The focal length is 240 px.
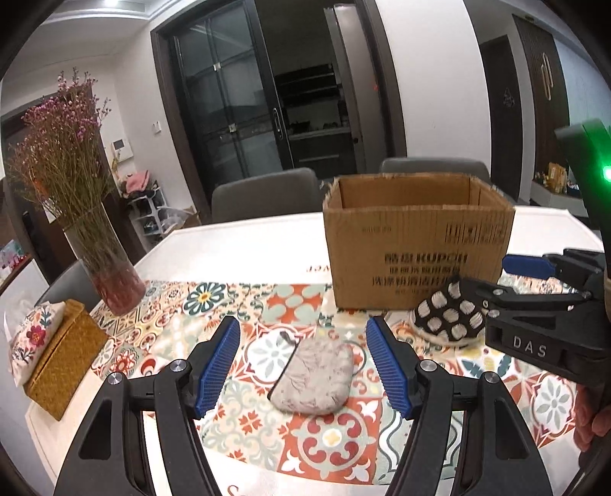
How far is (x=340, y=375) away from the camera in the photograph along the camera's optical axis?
0.710ft

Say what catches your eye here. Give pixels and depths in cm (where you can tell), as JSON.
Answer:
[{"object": "floral cushion", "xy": [36, 337]}, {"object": "grey soft pouch", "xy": [315, 376], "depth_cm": 23.2}, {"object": "box", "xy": [416, 244], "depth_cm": 23.4}]

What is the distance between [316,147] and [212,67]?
1.622 metres

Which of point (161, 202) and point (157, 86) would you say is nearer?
point (157, 86)

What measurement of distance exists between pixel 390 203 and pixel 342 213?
0.517 feet

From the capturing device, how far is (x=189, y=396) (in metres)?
0.064

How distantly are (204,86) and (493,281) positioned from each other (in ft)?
6.080

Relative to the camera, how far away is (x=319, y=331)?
0.998 ft

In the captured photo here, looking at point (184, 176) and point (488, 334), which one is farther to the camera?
point (184, 176)

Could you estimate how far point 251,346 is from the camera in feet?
0.989

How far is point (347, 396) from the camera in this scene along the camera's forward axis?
20.6cm

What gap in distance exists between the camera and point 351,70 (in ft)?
3.643

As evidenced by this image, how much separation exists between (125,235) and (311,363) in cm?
201.9

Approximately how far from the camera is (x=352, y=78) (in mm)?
1145

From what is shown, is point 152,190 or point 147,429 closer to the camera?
point 147,429

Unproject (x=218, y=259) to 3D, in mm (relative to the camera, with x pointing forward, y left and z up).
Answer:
(532, 199, 1)

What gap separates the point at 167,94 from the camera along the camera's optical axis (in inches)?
46.69

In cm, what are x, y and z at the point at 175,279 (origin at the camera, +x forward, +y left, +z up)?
(49.7, 30.1, -4.7)
